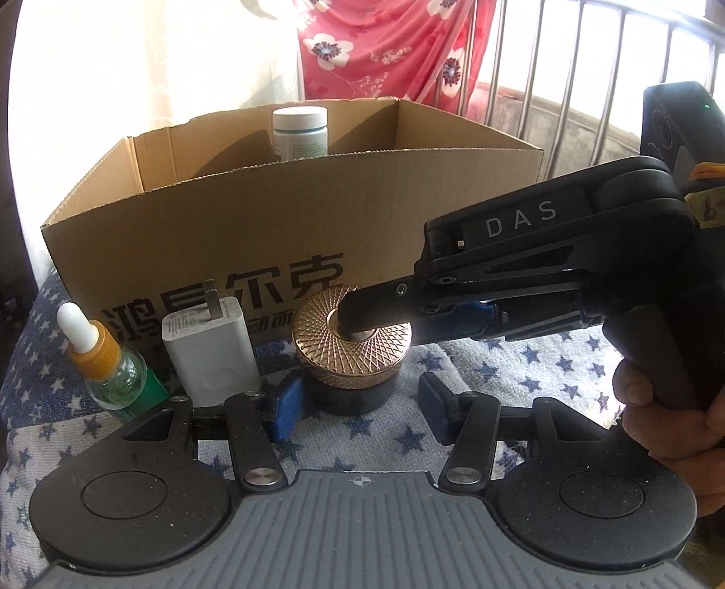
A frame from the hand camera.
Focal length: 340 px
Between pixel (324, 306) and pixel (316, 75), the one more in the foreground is pixel (324, 306).
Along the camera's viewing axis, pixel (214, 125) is 27 centimeters out.
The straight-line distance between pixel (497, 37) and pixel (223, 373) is 123 centimeters.
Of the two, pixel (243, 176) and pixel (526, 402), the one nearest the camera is pixel (243, 176).
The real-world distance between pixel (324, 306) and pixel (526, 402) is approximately 12 centimeters.
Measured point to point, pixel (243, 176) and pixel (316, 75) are 130 centimeters apart.
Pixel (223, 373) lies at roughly 16 centimeters from the camera.
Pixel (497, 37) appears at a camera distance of 81 centimeters.
